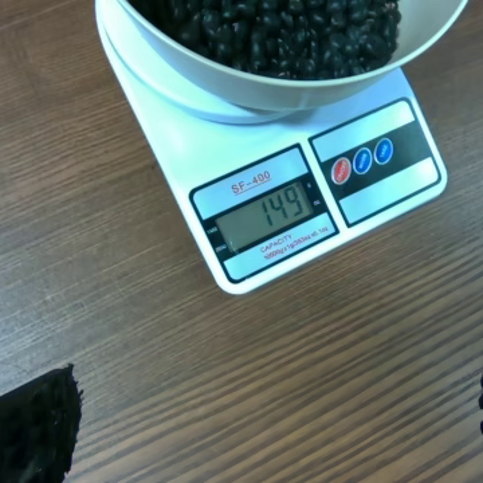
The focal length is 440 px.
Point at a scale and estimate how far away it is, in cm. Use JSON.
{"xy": [291, 180], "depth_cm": 24.2}
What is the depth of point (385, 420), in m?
0.258
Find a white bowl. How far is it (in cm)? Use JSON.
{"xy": [252, 91], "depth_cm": 17.4}
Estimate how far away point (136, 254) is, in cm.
24.4
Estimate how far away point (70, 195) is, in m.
0.241
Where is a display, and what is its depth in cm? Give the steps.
Pixel: (279, 208)
Edges: (222, 237), (305, 195)
Span in the image = √((305 - 222)² + (237 - 195)²) = 93 px
Actual span ≈ 5.1 cm
Depth = focal length × actual span / span in the image = 440 × 5.1 / 93 = 24.1 cm
